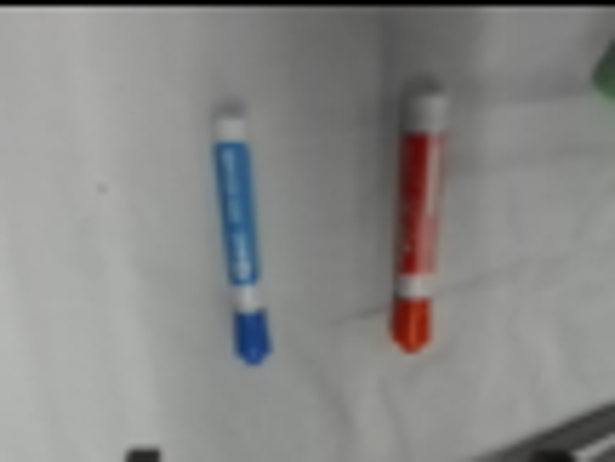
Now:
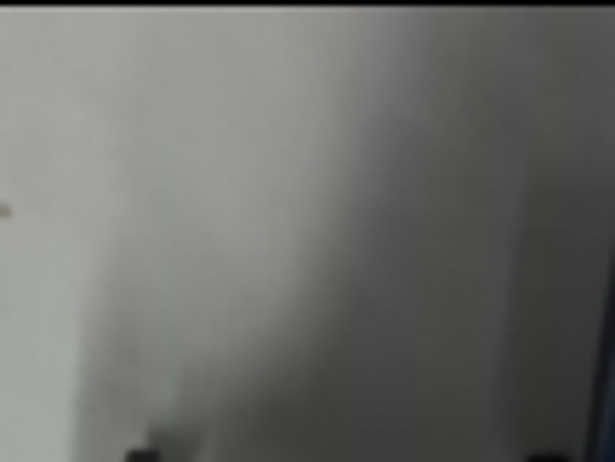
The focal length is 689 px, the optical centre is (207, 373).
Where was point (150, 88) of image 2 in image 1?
[163, 114]
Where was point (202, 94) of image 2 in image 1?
[186, 111]
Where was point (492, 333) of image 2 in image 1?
[335, 179]
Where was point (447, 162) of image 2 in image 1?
[296, 113]
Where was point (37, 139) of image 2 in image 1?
[117, 150]
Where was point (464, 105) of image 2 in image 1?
[296, 88]
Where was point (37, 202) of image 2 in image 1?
[124, 178]
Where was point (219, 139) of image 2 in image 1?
[198, 129]
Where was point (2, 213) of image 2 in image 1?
[109, 188]
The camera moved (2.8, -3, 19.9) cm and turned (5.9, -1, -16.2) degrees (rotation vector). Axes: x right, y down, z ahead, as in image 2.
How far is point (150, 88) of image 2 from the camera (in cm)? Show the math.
Match in image 1: (163, 114)
Lens distortion: small
Without the rotation = (163, 114) rotated by (-5.9, 1, 16.2) degrees = (238, 191)
Disparity in y = 191 - 88 = 103 px
Pixels from centre = 191 - 373 = -182 px
Depth = (focal length * move down - pixels from centre * move ahead) / disparity = (689 * (-3) - (-182) * 19.9) / 103 = (-2067 - (-3621.8)) / 103 = 1554.8 / 103 = 15.1 cm
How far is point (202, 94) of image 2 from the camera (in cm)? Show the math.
Match in image 1: (186, 111)
Lens distortion: small
Without the rotation = (186, 111) rotated by (-5.9, 1, 16.2) degrees = (260, 194)
Disparity in y = 194 - 94 = 100 px
Pixels from centre = 194 - 373 = -179 px
Depth = (focal length * move down - pixels from centre * move ahead) / disparity = (689 * (-3) - (-179) * 19.9) / 100 = (-2067 - (-3562.1)) / 100 = 1495.1 / 100 = 15.0 cm
